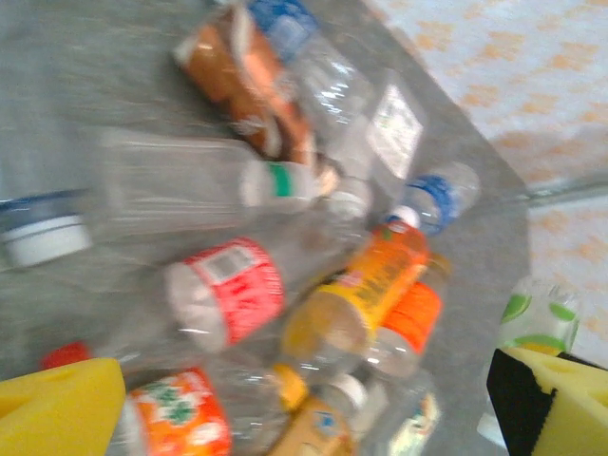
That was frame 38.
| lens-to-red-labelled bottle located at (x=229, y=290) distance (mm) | 213 |
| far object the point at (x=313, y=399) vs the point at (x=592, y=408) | point at (x=313, y=399) |
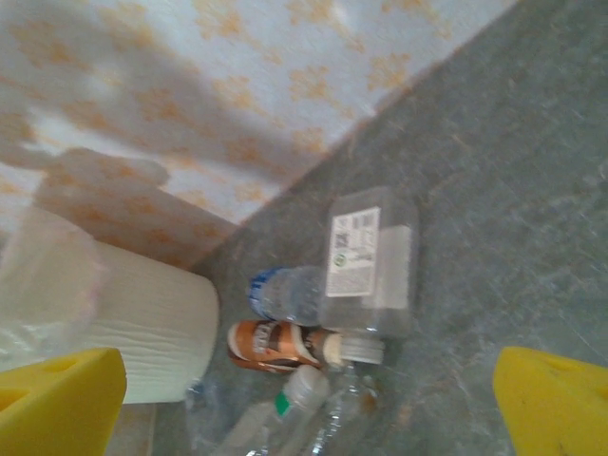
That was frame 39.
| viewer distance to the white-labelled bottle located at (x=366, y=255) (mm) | 347 |
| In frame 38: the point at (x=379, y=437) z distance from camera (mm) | 296 |
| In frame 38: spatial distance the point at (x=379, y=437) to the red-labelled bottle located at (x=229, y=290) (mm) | 188 |
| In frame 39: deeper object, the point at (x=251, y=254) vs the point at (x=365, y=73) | point at (x=251, y=254) |
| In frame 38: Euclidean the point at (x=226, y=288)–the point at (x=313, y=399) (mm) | 113 |
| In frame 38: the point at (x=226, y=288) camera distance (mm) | 212 |
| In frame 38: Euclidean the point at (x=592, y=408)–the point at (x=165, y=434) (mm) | 185 |
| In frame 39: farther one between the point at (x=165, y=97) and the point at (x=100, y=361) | point at (x=165, y=97) |
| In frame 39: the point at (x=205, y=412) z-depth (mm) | 555 |
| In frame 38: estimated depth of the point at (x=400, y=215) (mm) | 381 |
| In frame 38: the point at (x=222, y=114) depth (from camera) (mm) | 299 |
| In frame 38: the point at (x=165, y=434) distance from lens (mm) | 185 |
